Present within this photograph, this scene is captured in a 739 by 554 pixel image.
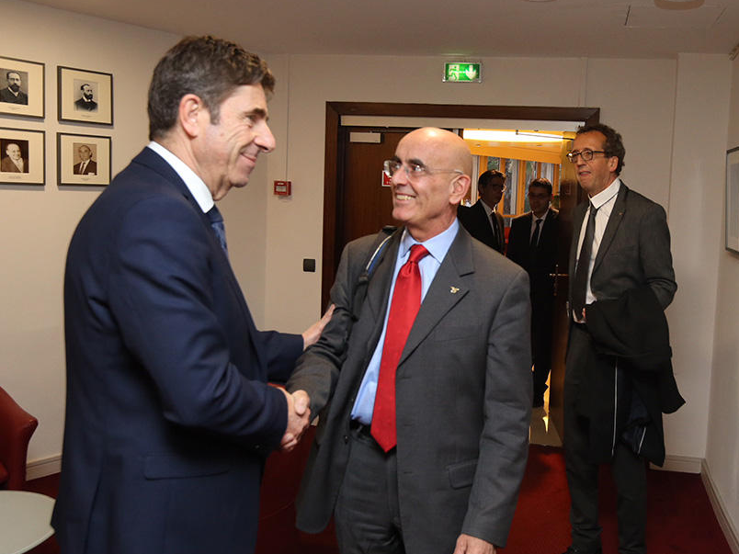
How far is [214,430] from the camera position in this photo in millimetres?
1471

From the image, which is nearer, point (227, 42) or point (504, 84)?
point (227, 42)

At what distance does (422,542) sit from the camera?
1.93m

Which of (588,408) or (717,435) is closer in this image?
(588,408)

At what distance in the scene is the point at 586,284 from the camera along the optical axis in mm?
3441

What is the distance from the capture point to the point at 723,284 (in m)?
4.56

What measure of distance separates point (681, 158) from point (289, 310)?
3055 millimetres

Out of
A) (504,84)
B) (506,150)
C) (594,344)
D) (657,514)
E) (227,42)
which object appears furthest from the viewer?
(506,150)

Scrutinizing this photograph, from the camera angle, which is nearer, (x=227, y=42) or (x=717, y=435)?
(x=227, y=42)

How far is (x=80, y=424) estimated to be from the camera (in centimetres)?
155

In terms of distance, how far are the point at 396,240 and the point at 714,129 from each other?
3513 millimetres

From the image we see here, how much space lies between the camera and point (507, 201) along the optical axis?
17.5 m

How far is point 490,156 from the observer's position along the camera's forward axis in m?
15.9

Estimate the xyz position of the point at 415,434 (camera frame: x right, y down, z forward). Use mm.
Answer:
(123, 415, 1930)

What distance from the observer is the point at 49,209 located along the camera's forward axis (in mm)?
4497

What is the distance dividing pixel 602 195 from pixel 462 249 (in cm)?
171

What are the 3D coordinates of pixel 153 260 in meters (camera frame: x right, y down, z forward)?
(-0.41, -0.03, 1.40)

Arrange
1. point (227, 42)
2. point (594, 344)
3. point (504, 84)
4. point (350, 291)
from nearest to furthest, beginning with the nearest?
point (227, 42) < point (350, 291) < point (594, 344) < point (504, 84)

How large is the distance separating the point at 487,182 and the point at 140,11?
3.10 meters

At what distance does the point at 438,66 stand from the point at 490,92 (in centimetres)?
42

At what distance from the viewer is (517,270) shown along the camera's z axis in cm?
200

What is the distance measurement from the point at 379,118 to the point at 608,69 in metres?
1.69

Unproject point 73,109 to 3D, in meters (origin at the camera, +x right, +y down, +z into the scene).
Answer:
(-1.82, -1.03, 4.55)
